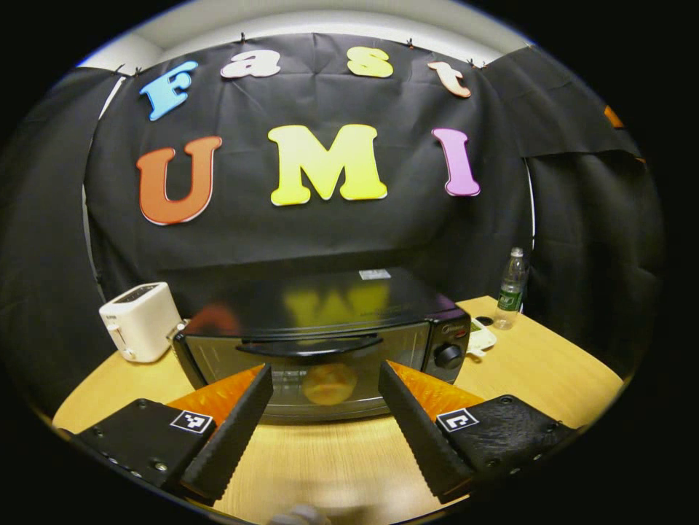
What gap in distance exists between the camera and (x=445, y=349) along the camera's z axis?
0.213m

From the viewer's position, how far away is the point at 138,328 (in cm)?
29.4

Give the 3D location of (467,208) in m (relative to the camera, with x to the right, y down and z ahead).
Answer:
(0.393, -0.202, 0.679)

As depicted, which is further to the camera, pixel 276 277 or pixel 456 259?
pixel 456 259

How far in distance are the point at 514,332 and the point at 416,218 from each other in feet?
1.440

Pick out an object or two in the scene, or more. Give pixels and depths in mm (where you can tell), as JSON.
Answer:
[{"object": "wooden table", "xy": [542, 364]}, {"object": "water bottle", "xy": [510, 289]}, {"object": "black electric oven", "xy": [317, 313], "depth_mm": 241}, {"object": "white toaster", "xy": [140, 321], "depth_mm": 303}, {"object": "round golden bun", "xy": [330, 384], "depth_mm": 214}, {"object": "small dish", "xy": [480, 339], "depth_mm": 403}]

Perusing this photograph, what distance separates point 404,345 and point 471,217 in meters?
0.648

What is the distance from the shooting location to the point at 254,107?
0.510 metres

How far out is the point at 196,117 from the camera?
46.7 centimetres

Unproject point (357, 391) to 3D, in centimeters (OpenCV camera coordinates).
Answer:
(1.3, 16.3, 22.3)

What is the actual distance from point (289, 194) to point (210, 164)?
256 millimetres

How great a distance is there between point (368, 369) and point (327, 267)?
1.353 feet

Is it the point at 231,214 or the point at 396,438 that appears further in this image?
the point at 231,214

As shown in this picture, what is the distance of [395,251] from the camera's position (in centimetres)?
64.2

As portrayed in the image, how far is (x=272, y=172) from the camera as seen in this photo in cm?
54.8

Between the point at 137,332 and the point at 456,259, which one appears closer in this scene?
the point at 137,332

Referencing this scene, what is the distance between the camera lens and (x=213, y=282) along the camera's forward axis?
0.545 meters

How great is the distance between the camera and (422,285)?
12.01 inches
